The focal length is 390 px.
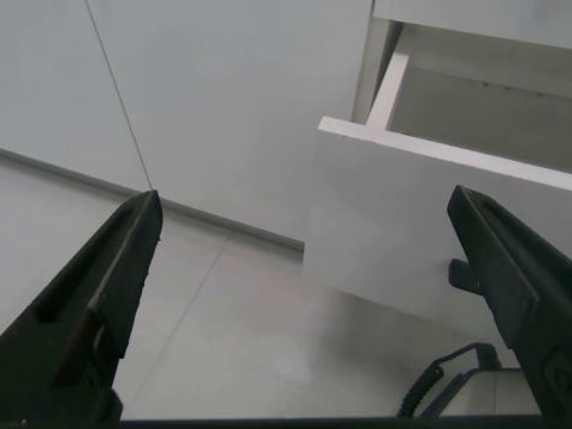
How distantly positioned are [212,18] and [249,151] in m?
0.21

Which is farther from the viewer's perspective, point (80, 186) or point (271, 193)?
point (80, 186)

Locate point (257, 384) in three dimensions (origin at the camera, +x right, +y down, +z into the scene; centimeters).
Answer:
(-5.3, 31.6, 71.3)

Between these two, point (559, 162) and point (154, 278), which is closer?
point (559, 162)

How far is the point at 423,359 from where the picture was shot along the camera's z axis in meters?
0.74

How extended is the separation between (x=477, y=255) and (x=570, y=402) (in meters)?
0.04

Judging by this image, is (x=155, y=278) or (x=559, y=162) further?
(x=155, y=278)

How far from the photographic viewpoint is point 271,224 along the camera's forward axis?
0.77 m

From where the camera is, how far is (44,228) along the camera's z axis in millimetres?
920

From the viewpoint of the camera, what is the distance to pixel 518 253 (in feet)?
0.32

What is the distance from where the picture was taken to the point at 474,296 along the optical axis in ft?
1.22

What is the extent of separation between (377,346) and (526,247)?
0.71 meters

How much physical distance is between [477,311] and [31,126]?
0.89 metres

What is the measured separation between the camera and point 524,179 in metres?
0.26

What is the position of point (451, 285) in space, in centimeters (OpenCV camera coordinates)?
(14.5, 6.3, 34.4)

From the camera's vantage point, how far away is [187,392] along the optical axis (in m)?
0.70

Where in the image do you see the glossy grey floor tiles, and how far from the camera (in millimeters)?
(255, 346), 756 millimeters

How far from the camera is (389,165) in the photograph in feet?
0.95
